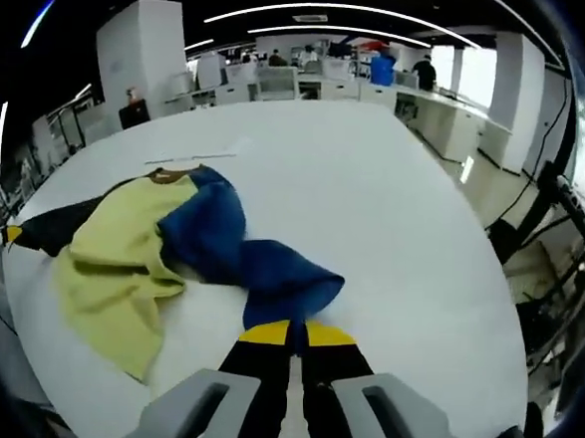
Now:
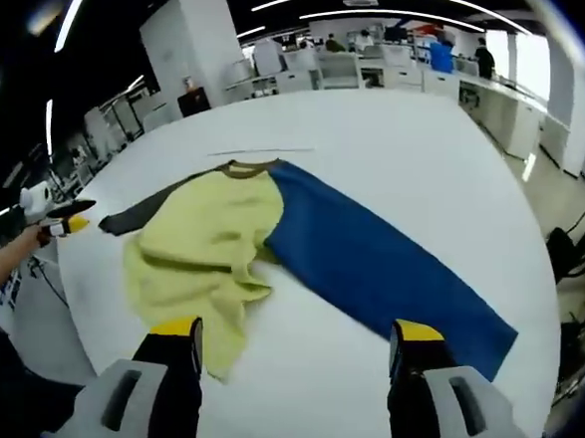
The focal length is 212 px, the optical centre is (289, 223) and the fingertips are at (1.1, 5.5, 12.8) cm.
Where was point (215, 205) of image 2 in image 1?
[138, 209]
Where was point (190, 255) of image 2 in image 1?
[112, 257]
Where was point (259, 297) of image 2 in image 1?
[173, 293]
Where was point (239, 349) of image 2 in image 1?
[157, 348]
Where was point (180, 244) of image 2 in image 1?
[104, 247]
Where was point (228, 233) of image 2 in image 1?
[147, 234]
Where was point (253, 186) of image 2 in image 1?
[174, 190]
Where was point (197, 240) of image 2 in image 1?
[119, 243]
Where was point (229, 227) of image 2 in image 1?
[148, 228]
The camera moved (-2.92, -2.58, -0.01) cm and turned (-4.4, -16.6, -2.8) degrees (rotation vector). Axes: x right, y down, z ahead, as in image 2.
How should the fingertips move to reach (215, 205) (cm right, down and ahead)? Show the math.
In image 1: (138, 209)
Lens distortion: too large to triangulate
Depth by eye ≈ 31.7 cm
Right of the camera ≈ -11.6 cm
Down from the camera ≈ -2.8 cm
From the fingertips = (right, down, depth) − fingertips = (-11.6, -2.8, 31.7) − (1.1, 5.5, 12.8) = (-12.7, -8.3, 18.9) cm
If I closed now, would that point be between the fingertips? no
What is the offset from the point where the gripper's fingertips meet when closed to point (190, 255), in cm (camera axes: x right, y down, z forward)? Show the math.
In image 1: (112, 257)
Lens distortion: too large to triangulate
Depth by eye ≈ 26.2 cm
Right of the camera ≈ -13.4 cm
Down from the camera ≈ 4.3 cm
From the fingertips = (right, down, depth) − fingertips = (-13.4, 4.3, 26.2) − (1.1, 5.5, 12.8) = (-14.5, -1.2, 13.4) cm
If I closed now, would that point be between the fingertips? no
